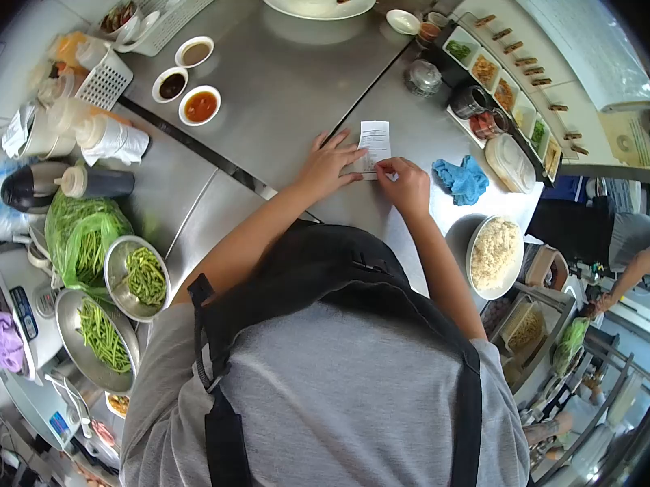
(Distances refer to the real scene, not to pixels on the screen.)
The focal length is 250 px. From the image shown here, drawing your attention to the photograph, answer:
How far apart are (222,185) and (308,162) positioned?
167mm

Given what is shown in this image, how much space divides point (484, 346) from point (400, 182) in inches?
11.28

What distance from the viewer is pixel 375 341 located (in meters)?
0.181

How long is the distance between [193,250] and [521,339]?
1.460m

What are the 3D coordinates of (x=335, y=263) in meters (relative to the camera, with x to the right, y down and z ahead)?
(0.012, 0.022, 0.280)

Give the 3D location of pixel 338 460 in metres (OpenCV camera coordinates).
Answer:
(0.011, 0.137, 0.114)

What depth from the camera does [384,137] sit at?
0.457 meters

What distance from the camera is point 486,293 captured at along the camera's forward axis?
501 millimetres

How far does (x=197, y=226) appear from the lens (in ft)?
1.435

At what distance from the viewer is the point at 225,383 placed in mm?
147

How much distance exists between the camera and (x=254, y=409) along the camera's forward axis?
0.439 ft

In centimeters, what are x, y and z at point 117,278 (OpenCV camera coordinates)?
(-43.5, 6.7, 38.6)

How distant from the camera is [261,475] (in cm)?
9.8

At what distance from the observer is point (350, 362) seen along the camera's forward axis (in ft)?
0.554

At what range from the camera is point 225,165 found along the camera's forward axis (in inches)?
17.02
